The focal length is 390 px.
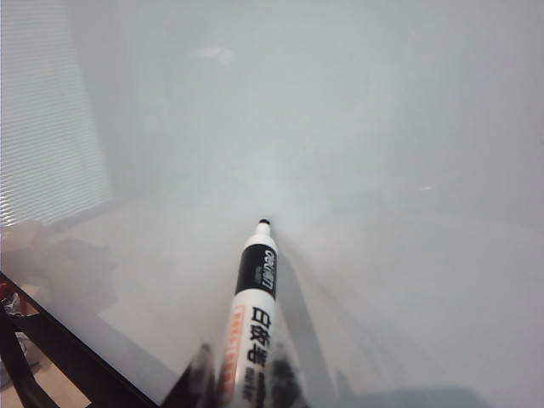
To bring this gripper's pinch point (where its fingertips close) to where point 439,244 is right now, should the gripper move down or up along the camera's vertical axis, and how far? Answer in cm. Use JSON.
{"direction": "up", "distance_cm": 2.3}

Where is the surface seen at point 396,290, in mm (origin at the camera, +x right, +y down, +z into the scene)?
(44, 32, 143)

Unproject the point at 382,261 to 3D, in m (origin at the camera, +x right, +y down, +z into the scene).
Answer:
(0.039, 0.022, 0.145)

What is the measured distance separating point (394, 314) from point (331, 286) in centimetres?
2.9

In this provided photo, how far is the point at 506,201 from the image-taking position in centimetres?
11.1

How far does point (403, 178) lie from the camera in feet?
0.427

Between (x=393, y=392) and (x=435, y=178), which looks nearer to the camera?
(x=435, y=178)

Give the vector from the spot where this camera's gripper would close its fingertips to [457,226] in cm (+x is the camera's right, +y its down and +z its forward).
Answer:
(6.6, -3.0, 2.7)

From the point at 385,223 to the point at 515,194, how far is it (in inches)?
1.66

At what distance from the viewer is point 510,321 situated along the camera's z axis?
11.8 centimetres

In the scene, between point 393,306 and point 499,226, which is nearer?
point 499,226

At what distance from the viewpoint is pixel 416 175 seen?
0.127 m

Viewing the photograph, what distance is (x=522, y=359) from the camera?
4.70 inches

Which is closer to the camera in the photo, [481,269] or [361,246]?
[481,269]

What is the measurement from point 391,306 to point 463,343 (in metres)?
0.027

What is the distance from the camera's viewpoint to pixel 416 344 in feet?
0.473

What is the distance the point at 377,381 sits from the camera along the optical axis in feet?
0.531

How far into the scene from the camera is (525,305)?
0.373ft

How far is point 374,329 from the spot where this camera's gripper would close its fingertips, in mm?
78

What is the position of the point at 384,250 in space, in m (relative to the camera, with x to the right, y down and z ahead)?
(0.040, 0.017, 0.142)

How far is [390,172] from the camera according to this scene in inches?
5.22

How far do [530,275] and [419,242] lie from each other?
0.033m
